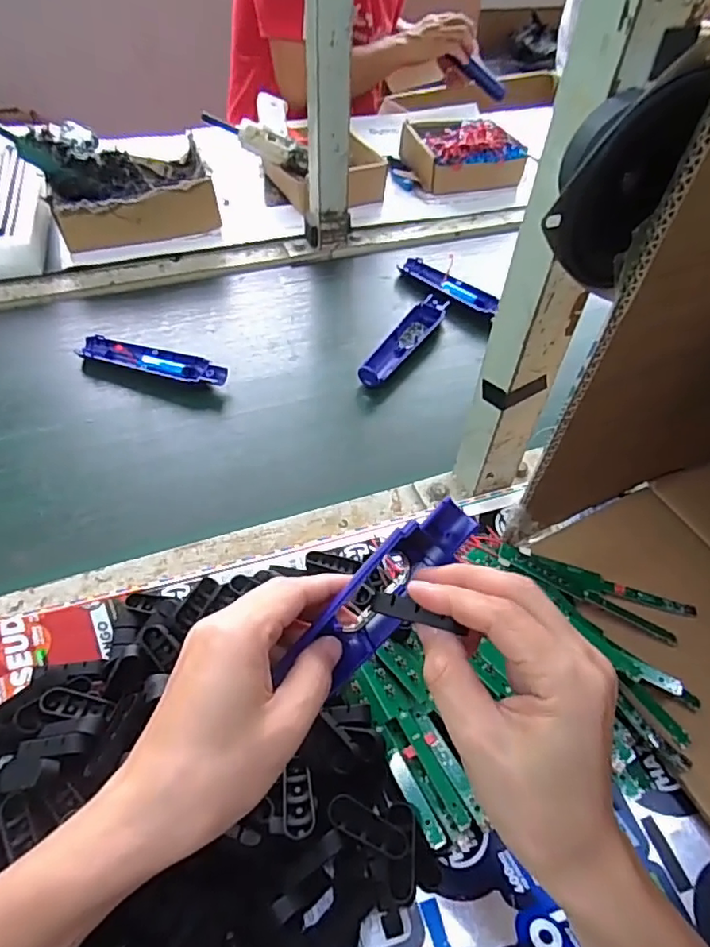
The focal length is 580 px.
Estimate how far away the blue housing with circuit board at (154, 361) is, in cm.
63.1
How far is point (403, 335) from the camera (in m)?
0.664
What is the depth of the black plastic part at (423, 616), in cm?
27.8
